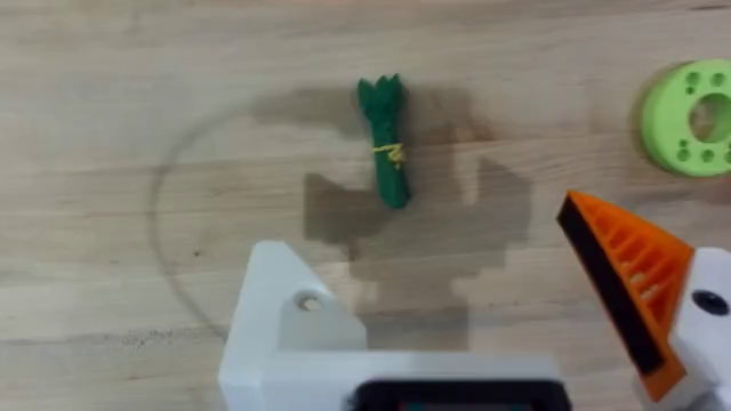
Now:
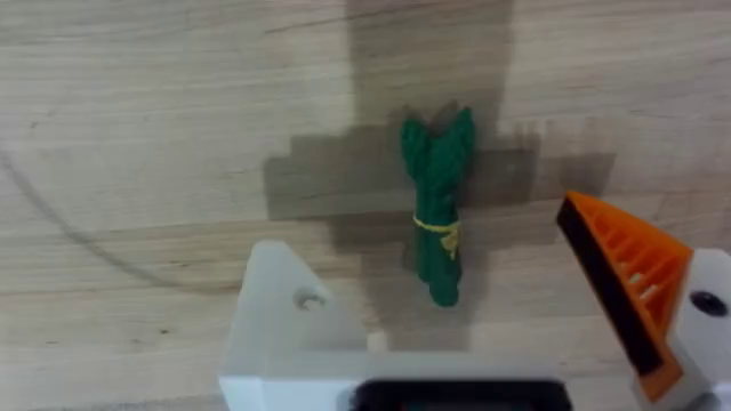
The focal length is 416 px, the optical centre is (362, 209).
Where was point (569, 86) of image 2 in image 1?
[458, 67]
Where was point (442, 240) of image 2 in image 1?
[389, 154]
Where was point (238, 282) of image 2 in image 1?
[254, 209]
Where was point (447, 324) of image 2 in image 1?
[408, 253]
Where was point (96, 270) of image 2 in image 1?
[161, 196]
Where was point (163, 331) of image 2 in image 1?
[197, 254]
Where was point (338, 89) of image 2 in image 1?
[322, 68]
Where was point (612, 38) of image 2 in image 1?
[477, 40]
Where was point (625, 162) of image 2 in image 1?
[509, 119]
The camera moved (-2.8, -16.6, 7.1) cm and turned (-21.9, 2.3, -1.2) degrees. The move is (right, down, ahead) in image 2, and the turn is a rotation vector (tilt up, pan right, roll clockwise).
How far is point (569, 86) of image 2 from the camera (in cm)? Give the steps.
In image 1: (458, 67)
Lens distortion: small
Corrected for the turn = (458, 67) rotated by (21.9, -2.3, 1.2) degrees = (467, -144)
Disparity in y = -144 - 86 = -230 px
Pixels from centre = -144 - 209 = -353 px
Depth = (focal length × move down - pixels from centre × move ahead) / disparity = (416 × (-16.6) - (-353) × 7.1) / (-230) = (-6905.6 - (-2506.3)) / (-230) = -4399.3 / (-230) = 19.1 cm
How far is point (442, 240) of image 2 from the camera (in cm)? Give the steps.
In image 1: (389, 154)
Lens distortion: small
Corrected for the turn = (389, 154) rotated by (21.9, -2.3, 1.2) degrees = (378, -25)
Disparity in y = -25 - 240 = -265 px
Pixels from centre = -25 - 209 = -234 px
Depth = (focal length × move down - pixels from centre × move ahead) / disparity = (416 × (-16.6) - (-234) × 7.1) / (-265) = (-6905.6 - (-1661.4)) / (-265) = -5244.2 / (-265) = 19.8 cm
